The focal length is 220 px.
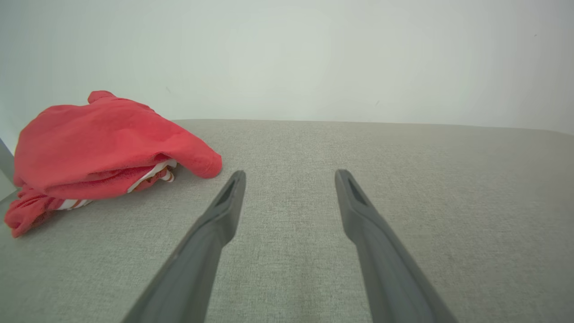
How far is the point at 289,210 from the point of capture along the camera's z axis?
24.4 cm

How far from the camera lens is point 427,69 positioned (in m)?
0.583

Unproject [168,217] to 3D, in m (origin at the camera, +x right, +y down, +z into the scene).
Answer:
(-0.130, 0.051, 0.235)

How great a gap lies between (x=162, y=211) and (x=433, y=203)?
0.314m

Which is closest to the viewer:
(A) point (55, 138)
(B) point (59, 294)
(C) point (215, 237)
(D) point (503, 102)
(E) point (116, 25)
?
(C) point (215, 237)

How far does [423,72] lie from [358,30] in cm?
21.6

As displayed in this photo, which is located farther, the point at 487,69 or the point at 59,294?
the point at 487,69

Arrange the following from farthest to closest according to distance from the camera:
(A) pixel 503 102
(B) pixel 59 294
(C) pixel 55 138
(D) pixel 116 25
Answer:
(A) pixel 503 102, (D) pixel 116 25, (C) pixel 55 138, (B) pixel 59 294

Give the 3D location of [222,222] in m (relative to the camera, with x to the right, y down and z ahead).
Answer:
(-0.024, 0.019, 0.081)

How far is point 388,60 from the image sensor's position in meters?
0.574

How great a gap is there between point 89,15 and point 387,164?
78.9cm

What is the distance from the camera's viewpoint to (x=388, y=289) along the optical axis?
6.1 cm

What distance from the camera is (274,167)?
30.7 centimetres

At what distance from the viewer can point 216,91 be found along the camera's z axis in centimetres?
62.4

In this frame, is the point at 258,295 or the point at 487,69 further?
the point at 487,69

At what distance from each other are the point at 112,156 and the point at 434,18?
0.719 m

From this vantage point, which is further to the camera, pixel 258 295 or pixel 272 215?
pixel 272 215

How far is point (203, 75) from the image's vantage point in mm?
600

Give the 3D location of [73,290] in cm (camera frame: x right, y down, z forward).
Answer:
(-18.5, 10.3, 17.5)

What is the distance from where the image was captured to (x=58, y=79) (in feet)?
1.984

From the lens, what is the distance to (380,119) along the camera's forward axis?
2.170 ft

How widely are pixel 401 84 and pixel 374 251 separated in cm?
66.8

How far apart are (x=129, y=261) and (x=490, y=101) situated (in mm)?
912
